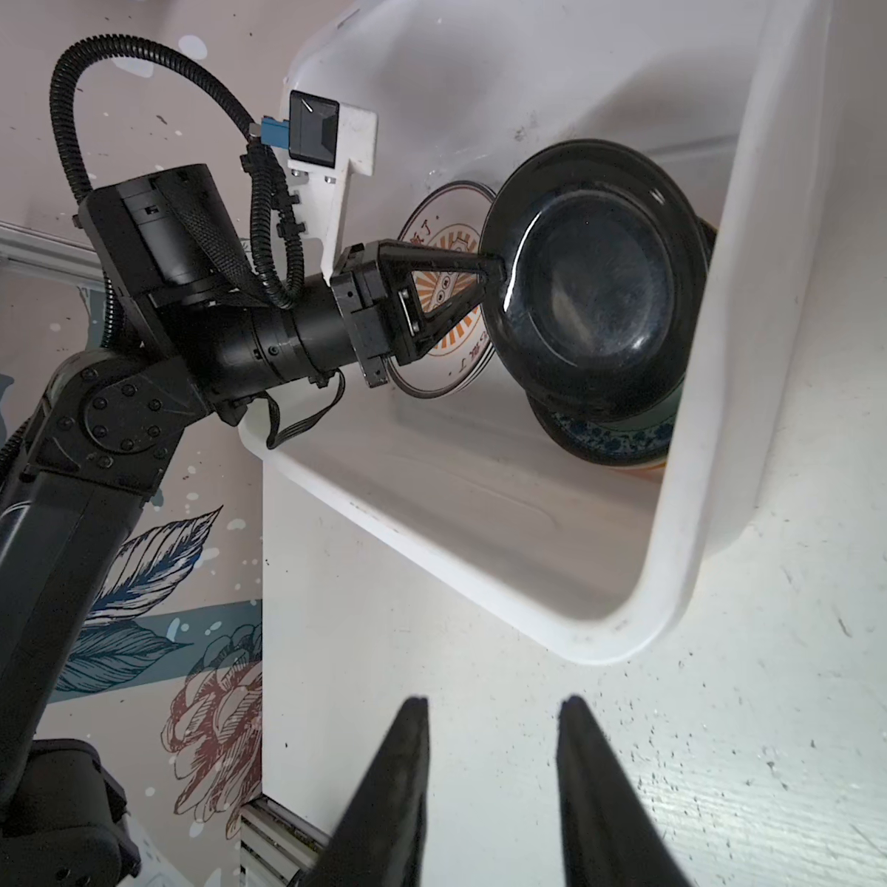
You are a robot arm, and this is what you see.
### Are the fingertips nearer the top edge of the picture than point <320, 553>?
No.

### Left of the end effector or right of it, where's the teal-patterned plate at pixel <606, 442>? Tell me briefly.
Going by the photo, right.

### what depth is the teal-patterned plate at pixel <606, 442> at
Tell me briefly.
Depth: 32.1 cm.

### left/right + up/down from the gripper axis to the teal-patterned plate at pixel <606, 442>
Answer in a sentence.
You'd move 7.7 cm to the right and 6.0 cm down.

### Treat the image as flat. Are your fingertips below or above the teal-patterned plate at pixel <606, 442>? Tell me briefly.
The fingertips appear below the teal-patterned plate at pixel <606, 442> in the image.

